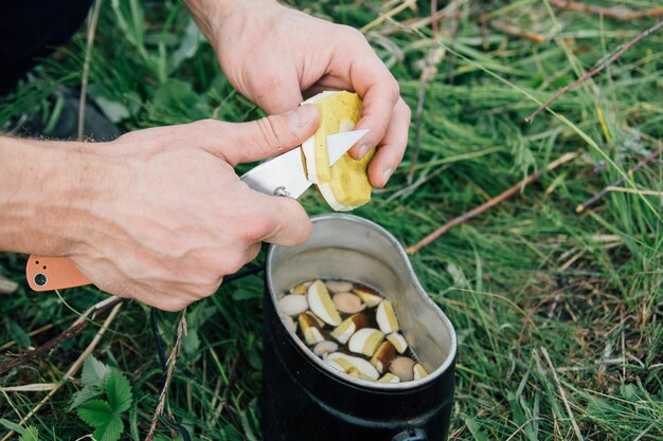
The distance from the yellow mushroom cap at x=346, y=168 to the sliced mushroom at x=356, y=364 is 122 millimetres.
The distance between the lens and the mushroom at x=322, y=304 is 635 millimetres.
The camera sees the knife at x=257, y=180 at a depth of 549 millimetres.
A string stretched from the mushroom at x=322, y=304 to the knife at x=257, y=180 would measure 120 millimetres.
From the camera's viewpoint, the closer of the surface at x=79, y=217 and the surface at x=232, y=43 is the surface at x=79, y=217.
Ranking the yellow mushroom cap and the surface at x=640, y=263 by depth, the farther comes out as the surface at x=640, y=263.
Relative to the camera, the sliced mushroom at x=356, y=364 sits at a depth of 600 millimetres.
From where the picture was taken, the surface at x=334, y=351 is about 614 millimetres away.
